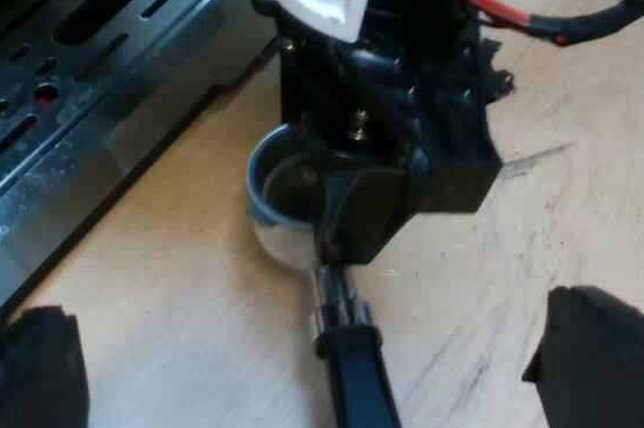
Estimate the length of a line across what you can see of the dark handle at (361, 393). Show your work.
Real size ≈ 2.0 cm
Opposite edges: (334, 400), (390, 386)
Apparent size = sqrt((390 - 334)^2 + (400 - 386)^2) = 58 px
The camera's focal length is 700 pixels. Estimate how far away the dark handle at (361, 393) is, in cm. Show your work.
Distance = focal length * real size / apparent size = 700 * 2.0 / 58 = 24.1 cm
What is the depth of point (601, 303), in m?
0.10
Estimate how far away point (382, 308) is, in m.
0.32
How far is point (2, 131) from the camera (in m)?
0.30
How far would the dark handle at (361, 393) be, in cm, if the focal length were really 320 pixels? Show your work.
Distance = focal length * real size / apparent size = 320 * 2.0 / 58 = 11.0 cm
